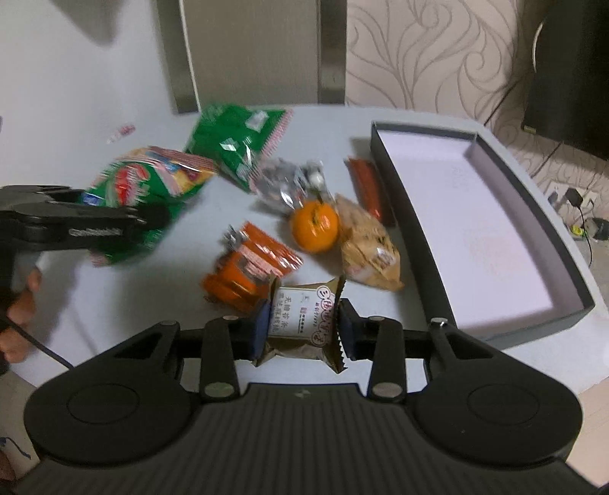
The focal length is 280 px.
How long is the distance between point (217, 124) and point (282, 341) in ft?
0.89

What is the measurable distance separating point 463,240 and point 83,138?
73.8cm

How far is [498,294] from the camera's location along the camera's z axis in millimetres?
217

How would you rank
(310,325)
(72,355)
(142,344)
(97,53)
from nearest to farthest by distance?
(142,344), (310,325), (72,355), (97,53)

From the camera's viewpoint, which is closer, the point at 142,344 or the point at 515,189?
the point at 142,344

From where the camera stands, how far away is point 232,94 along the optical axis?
562 mm

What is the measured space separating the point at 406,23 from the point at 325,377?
2.120 ft

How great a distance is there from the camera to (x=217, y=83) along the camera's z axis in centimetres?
54.3

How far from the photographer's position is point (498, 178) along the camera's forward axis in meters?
0.31

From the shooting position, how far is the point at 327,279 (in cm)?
24.1

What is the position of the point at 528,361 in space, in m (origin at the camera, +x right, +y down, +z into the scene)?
(0.195, 0.105, 0.171)

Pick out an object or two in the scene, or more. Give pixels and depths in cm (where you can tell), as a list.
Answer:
- dark tray (571, 263)
- orange (315, 227): 23.4 cm
- small tan cake packet (301, 316): 13.5 cm

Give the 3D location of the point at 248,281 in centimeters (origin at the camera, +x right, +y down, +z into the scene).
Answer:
(-3.9, 3.1, 20.9)

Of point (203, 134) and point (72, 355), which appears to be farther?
point (203, 134)

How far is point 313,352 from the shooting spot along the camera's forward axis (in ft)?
0.42

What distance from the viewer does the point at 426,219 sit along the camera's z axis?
0.928 feet

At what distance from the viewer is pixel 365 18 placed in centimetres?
45.3

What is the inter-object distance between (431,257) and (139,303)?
251 millimetres
